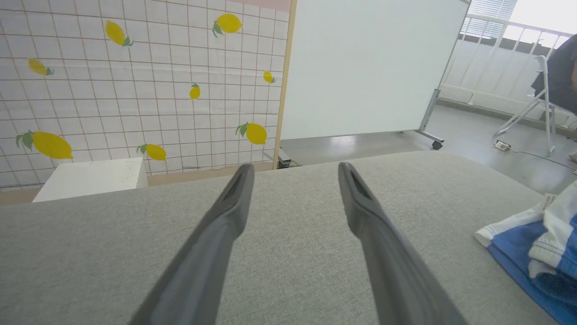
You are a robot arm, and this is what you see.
Prompt: In terms of distance from the camera, does the whiteboard at (365, 67) exceed the tiled wall at (135, 67)?
Response: Yes

Prompt: In terms of distance from the camera, does point (514, 64) exceed point (102, 183)?
Response: Yes

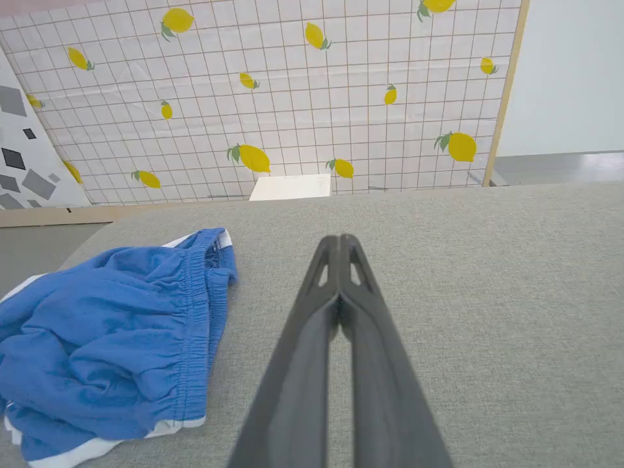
Prompt: In terms of distance from the camera, does point (536, 322) exceed point (499, 203)?
Response: No

Prompt: In terms of distance from the camera, does point (478, 407) exceed point (105, 295)?
Response: No

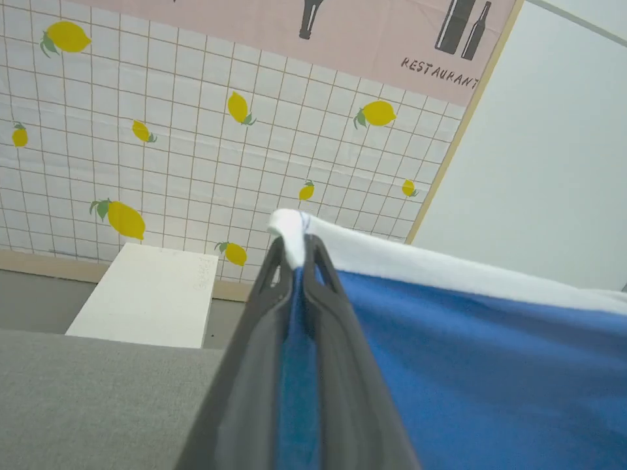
Prompt: In terms of distance from the camera, does point (127, 433) exceed point (221, 262)?
Response: No

Prompt: In terms of distance from the camera, does point (148, 220) exceed point (479, 149)?
Response: No

